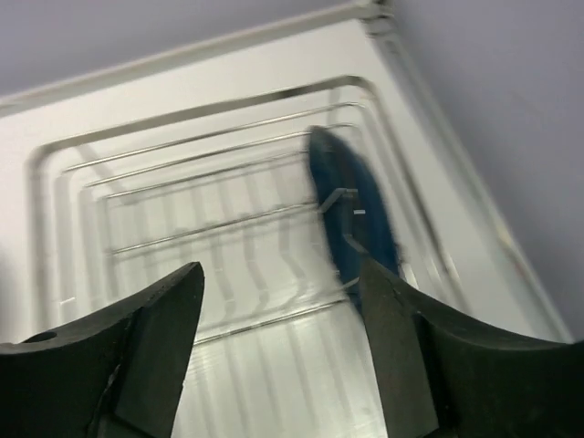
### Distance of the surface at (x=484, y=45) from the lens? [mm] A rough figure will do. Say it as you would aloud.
Three hundred eighty-seven millimetres

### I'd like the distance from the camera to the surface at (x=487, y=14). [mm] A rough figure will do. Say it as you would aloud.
Three hundred sixty-nine millimetres

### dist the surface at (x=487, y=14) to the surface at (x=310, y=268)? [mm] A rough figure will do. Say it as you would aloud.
Three hundred twenty-two millimetres

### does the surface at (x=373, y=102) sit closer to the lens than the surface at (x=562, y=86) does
No

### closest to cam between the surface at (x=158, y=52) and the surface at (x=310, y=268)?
The surface at (x=310, y=268)

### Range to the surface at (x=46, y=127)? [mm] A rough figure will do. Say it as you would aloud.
Four hundred thirty-one millimetres

